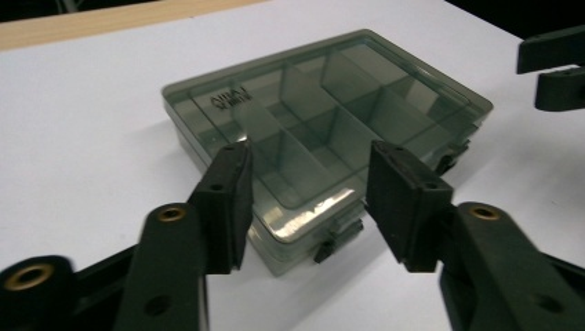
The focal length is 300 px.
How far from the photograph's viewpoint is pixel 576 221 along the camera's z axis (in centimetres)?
22.3

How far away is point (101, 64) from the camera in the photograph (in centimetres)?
26.8

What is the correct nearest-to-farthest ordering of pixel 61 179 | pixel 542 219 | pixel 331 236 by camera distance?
1. pixel 331 236
2. pixel 61 179
3. pixel 542 219

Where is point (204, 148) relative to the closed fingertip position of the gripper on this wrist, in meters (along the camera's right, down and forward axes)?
(-0.058, -0.016, 0.050)

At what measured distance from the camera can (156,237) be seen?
65 mm

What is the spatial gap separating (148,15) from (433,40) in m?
0.36

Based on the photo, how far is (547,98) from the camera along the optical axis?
0.18 m

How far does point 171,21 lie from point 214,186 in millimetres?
324

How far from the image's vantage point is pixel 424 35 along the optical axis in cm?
39.2

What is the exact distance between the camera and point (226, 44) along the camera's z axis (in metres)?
0.32

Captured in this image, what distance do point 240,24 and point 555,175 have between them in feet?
1.13

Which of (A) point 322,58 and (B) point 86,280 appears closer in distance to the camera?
(B) point 86,280

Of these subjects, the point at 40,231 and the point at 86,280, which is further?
the point at 40,231

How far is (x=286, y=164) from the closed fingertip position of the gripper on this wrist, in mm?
85

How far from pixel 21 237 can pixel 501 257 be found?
218 mm

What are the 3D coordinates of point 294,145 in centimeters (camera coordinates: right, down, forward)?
(0.2, -1.2, 18.0)

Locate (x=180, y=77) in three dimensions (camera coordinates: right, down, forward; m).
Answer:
(-0.101, -0.079, 0.270)

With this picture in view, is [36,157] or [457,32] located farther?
[457,32]

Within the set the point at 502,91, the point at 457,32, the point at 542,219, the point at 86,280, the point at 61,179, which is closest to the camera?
the point at 86,280

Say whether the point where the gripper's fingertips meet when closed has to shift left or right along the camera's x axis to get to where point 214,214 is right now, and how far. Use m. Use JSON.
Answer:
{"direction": "left", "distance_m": 0.030}

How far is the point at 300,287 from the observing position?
0.17 meters

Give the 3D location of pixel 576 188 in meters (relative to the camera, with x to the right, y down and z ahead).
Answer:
(0.236, 0.019, 0.246)

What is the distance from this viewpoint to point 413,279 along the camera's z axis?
177 mm

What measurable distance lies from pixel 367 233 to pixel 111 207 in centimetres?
16.1

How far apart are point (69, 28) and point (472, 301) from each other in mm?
430

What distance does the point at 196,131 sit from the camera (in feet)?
0.56

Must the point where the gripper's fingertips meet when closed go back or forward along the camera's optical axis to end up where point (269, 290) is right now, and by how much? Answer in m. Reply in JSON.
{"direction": "forward", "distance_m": 0.050}
